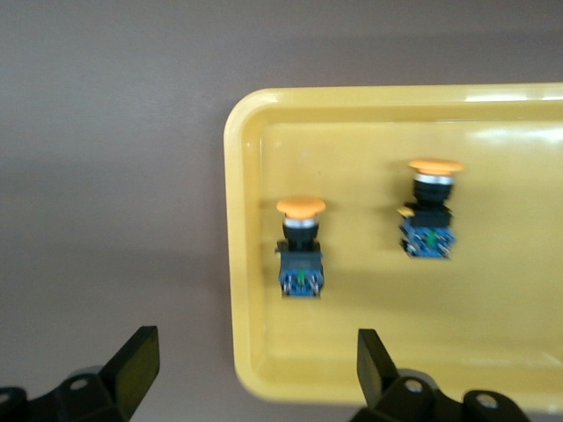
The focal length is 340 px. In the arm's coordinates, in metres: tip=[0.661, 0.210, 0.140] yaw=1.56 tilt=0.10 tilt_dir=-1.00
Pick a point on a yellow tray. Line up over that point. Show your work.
Yellow tray: at (493, 290)
Spot straight below the gripper: (280, 261)
Error right in the picture ~ 0.187 m
Error up in the picture ~ -0.035 m
Picture right, in the arm's axes = (cos(yaw), sin(yaw)) = (cos(1.56), sin(1.56)) = (0.011, 1.000)
Picture up, in the arm's axes = (-sin(yaw), cos(yaw)) = (-1.000, 0.011)
Move = error right * picture right + error up * picture up = 0.187 * (0.011, 1.000) + (-0.035) * (-1.000, 0.011) = (0.037, 0.187) m
New position = tip + move = (0.661, 0.210) + (0.037, 0.187) = (0.698, 0.397) m
Length of the move = sqrt(0.037**2 + 0.187**2) = 0.191 m
Lined up already (within 0.02 m)? 0.191 >= 0.02, so no
